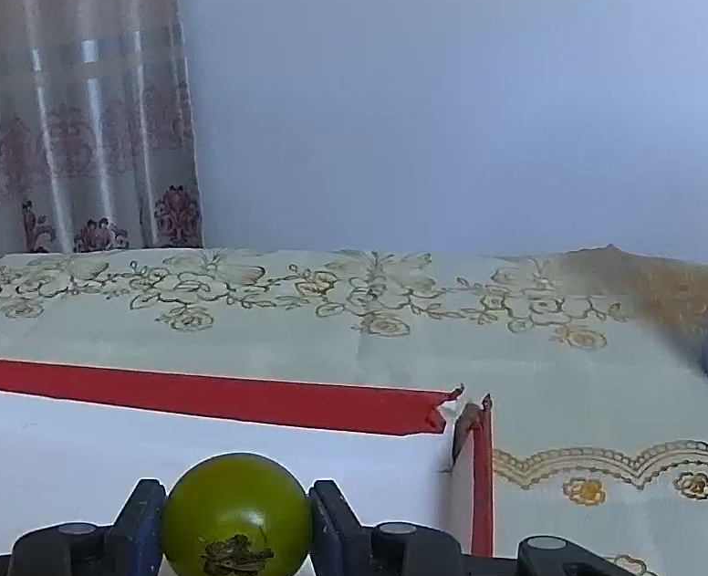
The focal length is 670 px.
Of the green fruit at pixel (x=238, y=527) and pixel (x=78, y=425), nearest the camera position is the green fruit at pixel (x=238, y=527).
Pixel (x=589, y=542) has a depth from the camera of 24 cm.
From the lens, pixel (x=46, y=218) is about 105 cm away.
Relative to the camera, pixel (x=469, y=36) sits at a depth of 92 cm.
